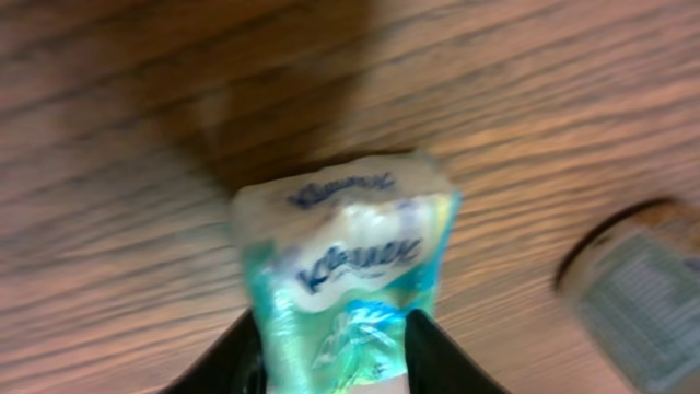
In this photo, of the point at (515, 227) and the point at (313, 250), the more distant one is the point at (515, 227).
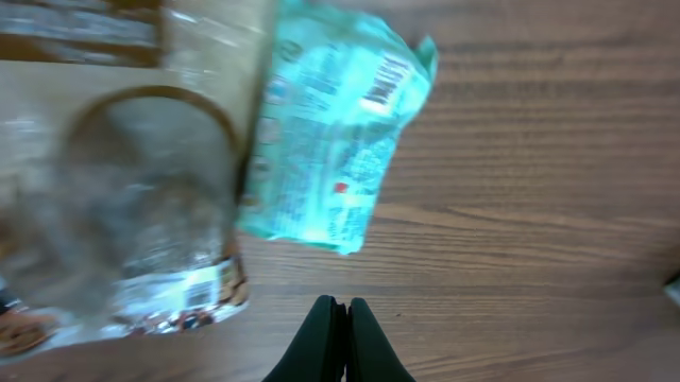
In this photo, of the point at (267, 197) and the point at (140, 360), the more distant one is the point at (140, 360).
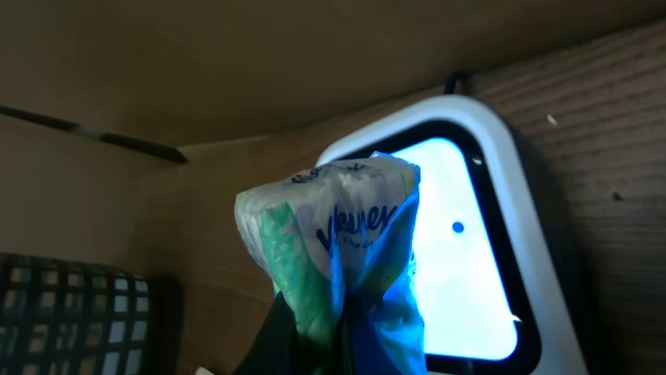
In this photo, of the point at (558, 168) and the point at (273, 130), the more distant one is the point at (273, 130).
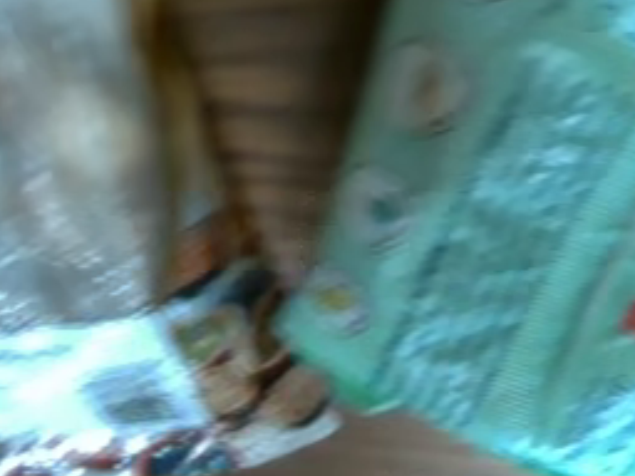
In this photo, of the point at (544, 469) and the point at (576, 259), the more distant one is the point at (544, 469).
